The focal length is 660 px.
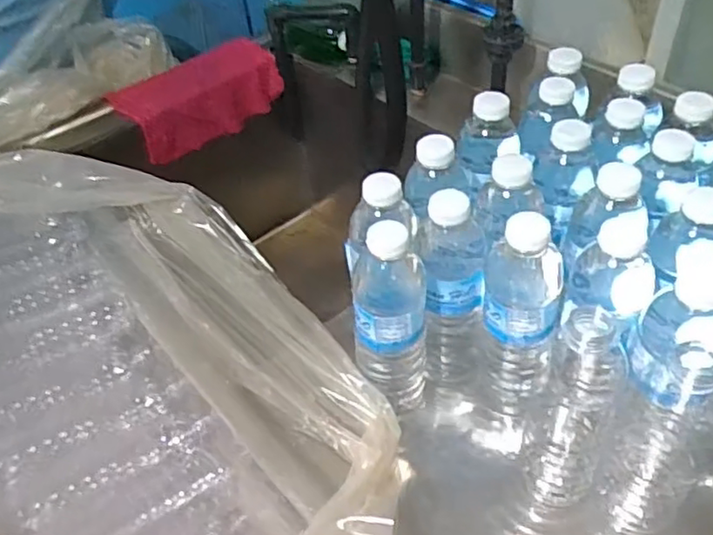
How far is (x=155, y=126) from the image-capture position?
3.326ft

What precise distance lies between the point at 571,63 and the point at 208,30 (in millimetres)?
829

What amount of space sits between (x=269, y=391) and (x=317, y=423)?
58 millimetres

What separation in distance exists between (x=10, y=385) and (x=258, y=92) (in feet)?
2.11

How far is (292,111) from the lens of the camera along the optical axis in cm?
118.1

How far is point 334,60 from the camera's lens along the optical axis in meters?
1.13

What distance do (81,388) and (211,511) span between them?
0.736 ft

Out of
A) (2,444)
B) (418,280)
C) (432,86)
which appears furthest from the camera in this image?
(432,86)

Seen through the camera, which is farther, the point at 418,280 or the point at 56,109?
the point at 56,109

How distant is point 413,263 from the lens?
52.0 centimetres

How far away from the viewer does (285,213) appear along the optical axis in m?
1.26

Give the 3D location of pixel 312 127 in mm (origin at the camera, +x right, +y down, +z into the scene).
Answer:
(-82, -256, 1210)

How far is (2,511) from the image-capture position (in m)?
0.59

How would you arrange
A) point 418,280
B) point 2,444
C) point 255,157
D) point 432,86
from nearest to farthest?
point 418,280
point 2,444
point 432,86
point 255,157

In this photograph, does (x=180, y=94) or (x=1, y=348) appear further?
(x=180, y=94)

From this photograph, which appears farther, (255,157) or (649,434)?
(255,157)

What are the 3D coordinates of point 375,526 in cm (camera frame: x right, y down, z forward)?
(1.3, 18.0, 45.9)

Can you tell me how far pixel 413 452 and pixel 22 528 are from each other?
1.223 ft

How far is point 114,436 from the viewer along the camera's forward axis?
0.71m

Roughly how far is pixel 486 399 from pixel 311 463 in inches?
6.79

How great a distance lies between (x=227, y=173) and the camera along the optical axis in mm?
1095

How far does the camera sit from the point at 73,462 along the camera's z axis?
67.0cm

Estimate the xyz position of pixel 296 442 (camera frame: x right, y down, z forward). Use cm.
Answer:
(-5.5, 15.9, 60.0)
